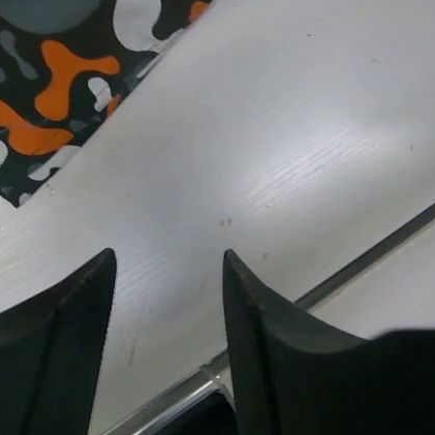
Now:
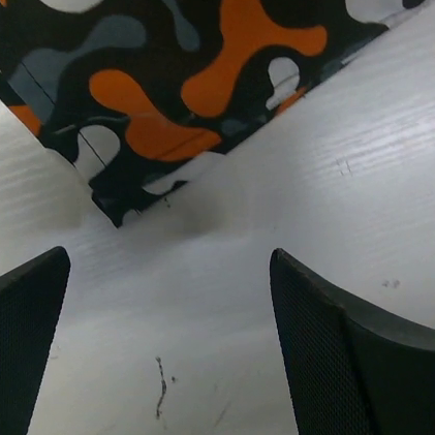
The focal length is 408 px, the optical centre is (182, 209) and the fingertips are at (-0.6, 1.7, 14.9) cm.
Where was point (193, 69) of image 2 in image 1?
[39, 90]
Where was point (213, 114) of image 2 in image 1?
[61, 117]
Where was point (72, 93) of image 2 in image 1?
out of view
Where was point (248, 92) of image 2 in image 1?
[79, 101]
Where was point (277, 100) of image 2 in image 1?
[102, 104]
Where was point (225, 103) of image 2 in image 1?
[67, 110]
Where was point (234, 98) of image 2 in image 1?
[71, 106]
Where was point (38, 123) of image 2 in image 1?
out of view
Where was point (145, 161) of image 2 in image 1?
[26, 157]
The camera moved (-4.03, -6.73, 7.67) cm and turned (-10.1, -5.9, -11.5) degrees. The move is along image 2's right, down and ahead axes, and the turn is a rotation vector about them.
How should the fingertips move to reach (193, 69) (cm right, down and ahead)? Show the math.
Same point in image 1: (39, 90)
Lens distortion: small
Without the rotation = (39, 90) rotated by (10.1, 5.9, 11.5) degrees = (110, -12)
Parallax in x = 110 − 193 = -83 px
Pixels from centre = 110 − 182 = -72 px
Depth = (focal length × move right − pixels from centre × move ahead) / parallax = (408 × (-4.03) − (-72) × 7.67) / (-83) = (-1644.24 − (-552.24)) / (-83) = -1092 / (-83) = 13.2 cm
Right of the camera = (x − centre x) × depth / focal length = (193 − 182) × 13.2 / 408 = 0.4 cm
Down from the camera = (y − centre y) × depth / focal length = (69 − 209) × 13.2 / 408 = -4.5 cm
From the fingertips = (right, down, depth) − fingertips = (0.4, -4.5, 13.2) − (-0.6, 1.7, 14.9) = (1.0, -6.2, -1.7) cm
Between the fingers? no
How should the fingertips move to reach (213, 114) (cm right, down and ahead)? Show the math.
Same point in image 1: (61, 117)
Lens distortion: small
Without the rotation = (61, 117) rotated by (10.1, 5.9, 11.5) degrees = (128, 21)
Parallax in y = 21 − 114 = -93 px
Pixels from centre = 21 − 209 = -188 px
Depth = (focal length × move down − pixels from centre × move ahead) / parallax = (408 × (-6.73) − (-188) × 7.67) / (-93) = (-2745.84 − (-1441.96)) / (-93) = -1303.88 / (-93) = 14.0 cm
Right of the camera = (x − centre x) × depth / focal length = (213 − 182) × 14.0 / 408 = 1.1 cm
Down from the camera = (y − centre y) × depth / focal length = (114 − 209) × 14.0 / 408 = -3.3 cm
From the fingertips = (right, down, depth) − fingertips = (1.1, -3.3, 14.0) − (-0.6, 1.7, 14.9) = (1.7, -5.0, -0.9) cm
Between the fingers? no
